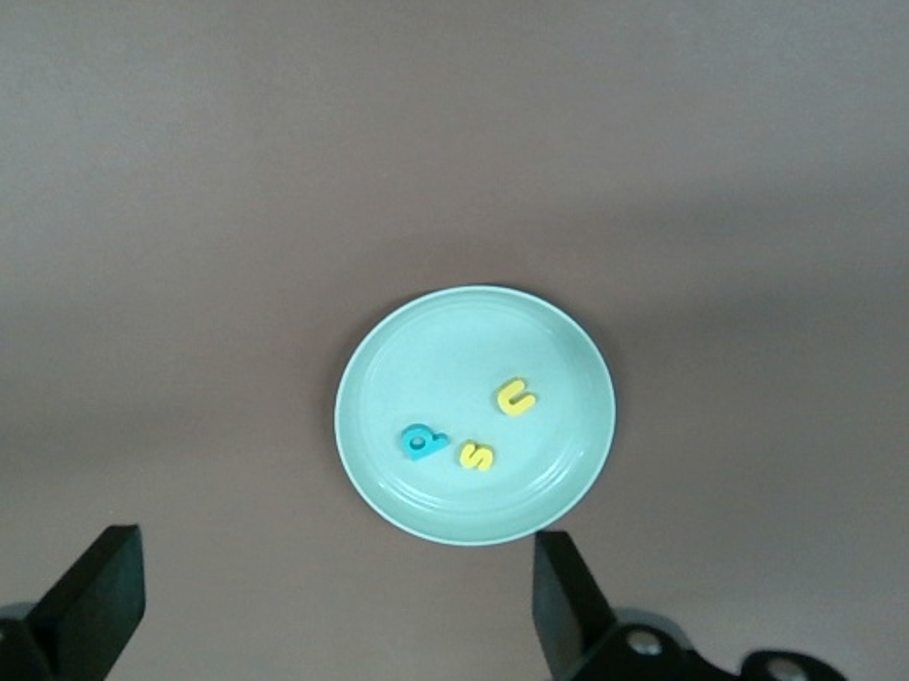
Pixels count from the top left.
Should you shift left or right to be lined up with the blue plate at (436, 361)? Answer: The blue plate at (436, 361)? right.
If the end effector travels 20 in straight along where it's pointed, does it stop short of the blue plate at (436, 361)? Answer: No.
